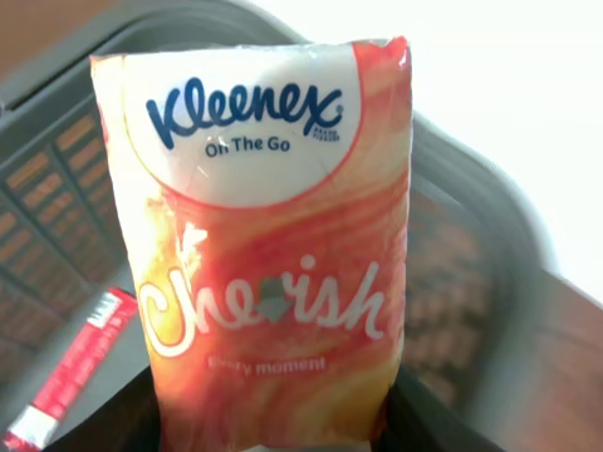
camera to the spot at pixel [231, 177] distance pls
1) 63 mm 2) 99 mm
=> 1
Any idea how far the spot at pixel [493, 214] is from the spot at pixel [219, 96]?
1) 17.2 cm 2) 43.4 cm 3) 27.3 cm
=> 3
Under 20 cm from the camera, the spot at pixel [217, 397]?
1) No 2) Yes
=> 2
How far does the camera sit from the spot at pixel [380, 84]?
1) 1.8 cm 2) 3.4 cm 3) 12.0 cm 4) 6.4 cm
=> 4
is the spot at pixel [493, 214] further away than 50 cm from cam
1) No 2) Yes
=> 1
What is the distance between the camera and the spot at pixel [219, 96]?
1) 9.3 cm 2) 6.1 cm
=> 2
